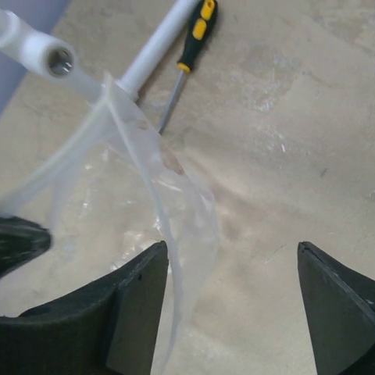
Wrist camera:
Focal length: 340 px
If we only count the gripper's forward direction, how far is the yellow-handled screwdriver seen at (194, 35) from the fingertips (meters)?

Something like 0.348 m.

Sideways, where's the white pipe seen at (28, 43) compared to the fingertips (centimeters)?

17.8 cm left, roughly.

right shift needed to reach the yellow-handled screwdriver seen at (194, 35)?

no

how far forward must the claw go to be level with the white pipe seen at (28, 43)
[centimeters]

The white pipe seen at (28, 43): 21.1 cm.

